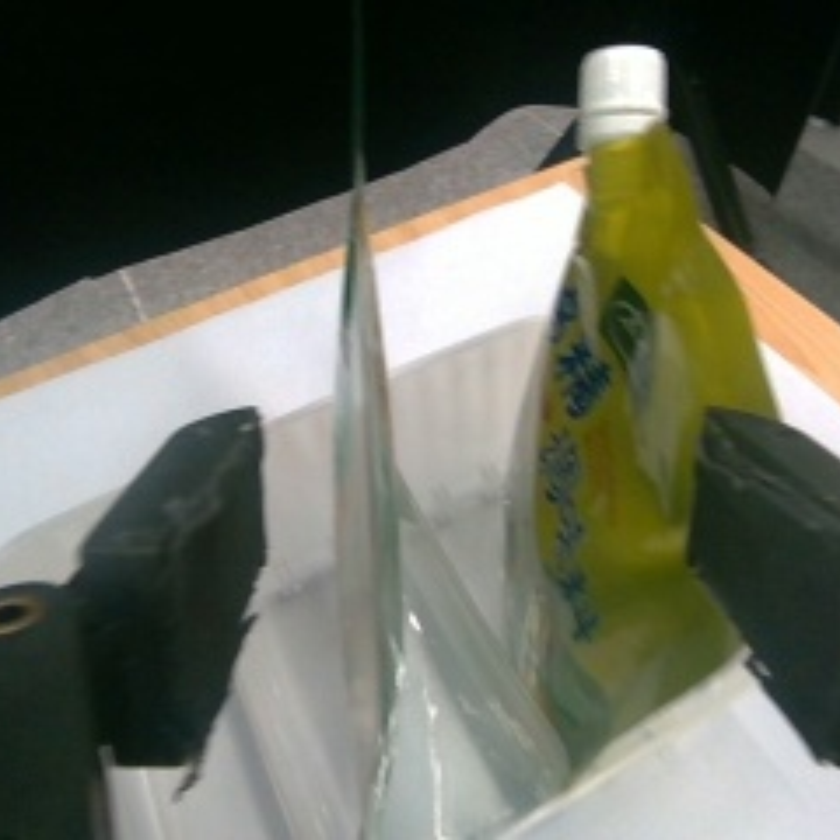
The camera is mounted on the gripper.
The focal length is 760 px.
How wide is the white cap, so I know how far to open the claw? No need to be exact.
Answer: That'd be about 19 mm.
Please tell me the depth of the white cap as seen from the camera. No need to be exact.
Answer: Roughly 175 mm from the viewpoint.
